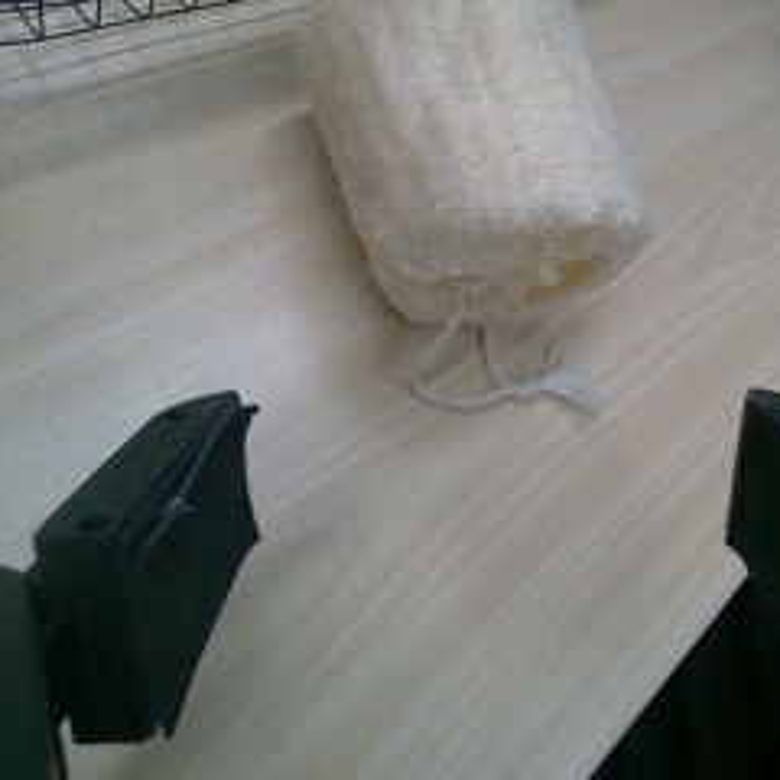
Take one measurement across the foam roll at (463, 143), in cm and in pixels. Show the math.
Physical size: about 5.9 cm
Edge pixels: (345, 191), (598, 90)
Size in pixels = sqrt((598 - 345)^2 + (191 - 90)^2) = 272 px
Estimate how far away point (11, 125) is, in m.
0.161
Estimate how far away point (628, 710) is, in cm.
15.9
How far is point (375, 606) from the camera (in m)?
0.148
